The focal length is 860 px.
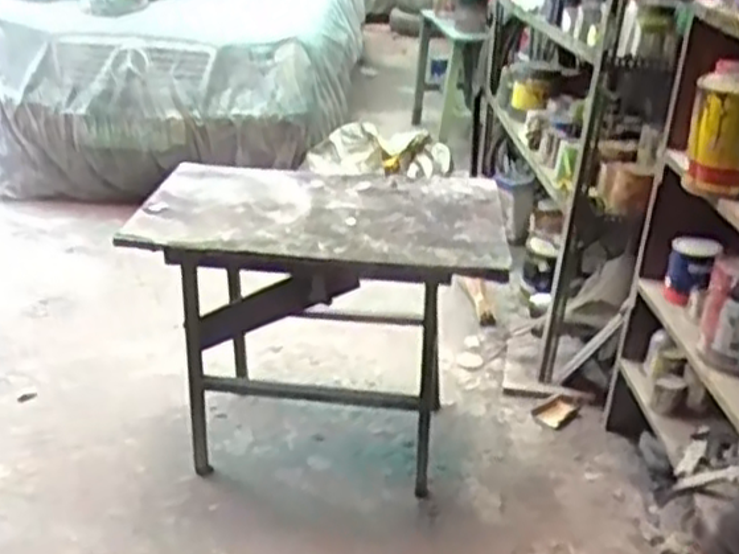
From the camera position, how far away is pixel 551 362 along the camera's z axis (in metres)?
2.359

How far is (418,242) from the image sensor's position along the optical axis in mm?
1733

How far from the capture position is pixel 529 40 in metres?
2.675

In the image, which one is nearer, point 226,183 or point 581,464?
point 226,183

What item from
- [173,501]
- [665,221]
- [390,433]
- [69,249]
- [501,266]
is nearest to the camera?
[501,266]

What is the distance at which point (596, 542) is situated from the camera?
6.612ft

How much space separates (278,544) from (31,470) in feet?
2.113

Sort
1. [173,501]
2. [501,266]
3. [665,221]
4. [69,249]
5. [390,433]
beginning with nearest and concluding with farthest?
1. [501,266]
2. [665,221]
3. [173,501]
4. [390,433]
5. [69,249]

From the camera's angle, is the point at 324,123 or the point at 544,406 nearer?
the point at 544,406

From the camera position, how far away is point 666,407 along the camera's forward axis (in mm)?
1970

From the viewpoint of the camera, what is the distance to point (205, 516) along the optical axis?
205.9cm

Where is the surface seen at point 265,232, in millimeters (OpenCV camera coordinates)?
(-213, -91, 1749)

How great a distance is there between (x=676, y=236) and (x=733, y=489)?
50.9 cm

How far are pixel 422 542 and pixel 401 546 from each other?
0.167ft

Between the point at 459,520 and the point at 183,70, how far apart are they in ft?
4.300

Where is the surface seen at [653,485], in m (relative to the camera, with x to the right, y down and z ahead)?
(0.691, 0.510, 2.159)

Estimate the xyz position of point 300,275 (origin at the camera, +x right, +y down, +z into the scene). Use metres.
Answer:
(-0.145, -0.003, 1.815)

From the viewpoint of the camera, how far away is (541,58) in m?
2.653

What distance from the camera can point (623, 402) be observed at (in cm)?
232.7

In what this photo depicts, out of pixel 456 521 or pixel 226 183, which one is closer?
pixel 226 183

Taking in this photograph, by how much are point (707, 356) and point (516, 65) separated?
126.0 centimetres

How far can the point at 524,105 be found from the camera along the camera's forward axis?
2639mm

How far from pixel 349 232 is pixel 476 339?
3.792 feet
